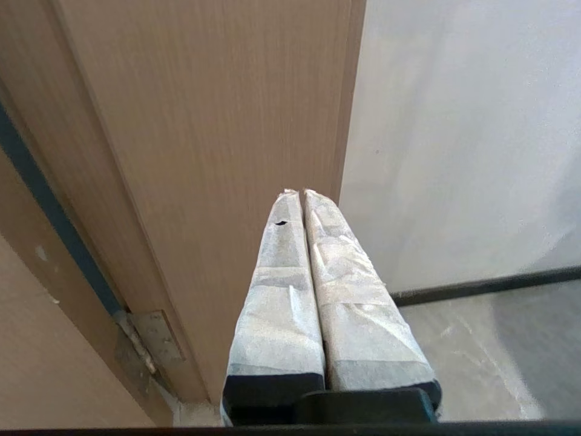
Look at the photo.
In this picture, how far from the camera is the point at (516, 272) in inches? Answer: About 35.0 inches.
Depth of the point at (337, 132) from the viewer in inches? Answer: Approximately 12.9 inches.
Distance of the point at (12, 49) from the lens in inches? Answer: Depth: 9.8 inches.
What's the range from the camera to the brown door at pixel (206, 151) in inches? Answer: It's roughly 12.5 inches from the lens.
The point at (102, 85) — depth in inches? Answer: I'd say 10.4 inches.
